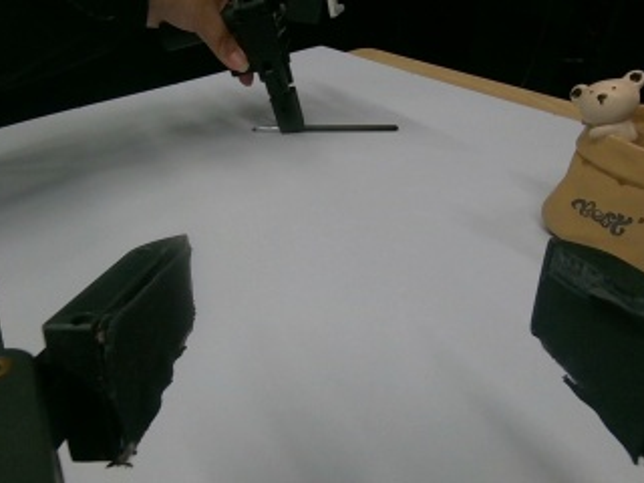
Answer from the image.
Question: For this image, determine the depth of the pen seen at column 347, row 127. No need to be exact.
Answer: Approx. 44 cm.

Question: Let me know the depth of the holder seen at column 638, row 190. No need to be exact.
Answer: Approx. 23 cm.

Question: Is pixel column 580, row 97 or pixel column 608, row 77 the nearer one?
Answer: Pixel column 580, row 97.

Question: Less than 10 cm between the lens and pixel column 236, row 369? Answer yes or no.
Answer: No.

Question: Report the depth value at pixel column 618, row 397. No need to be exact.
Answer: Approx. 7 cm.

